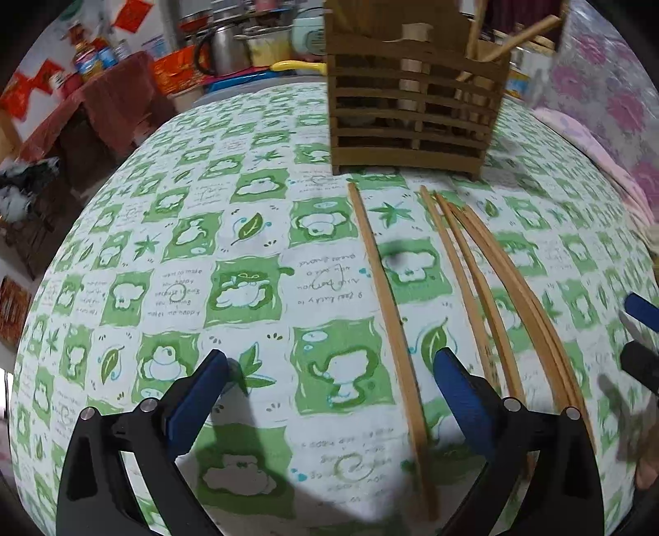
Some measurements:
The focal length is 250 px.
Give a pixel on a slatted wooden utensil holder, and its distance along the optical axis in centimeters.
Answer:
412,116, 15.7 cm
Point 424,326 — depth? Answer in a sentence.
Answer:
Its depth is about 12.2 cm.
Depth order question: does point 386,369 come after point 191,421 going away from the camera? (Y/N)
Answer:
Y.
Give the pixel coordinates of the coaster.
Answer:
The camera can't see the coaster from here.
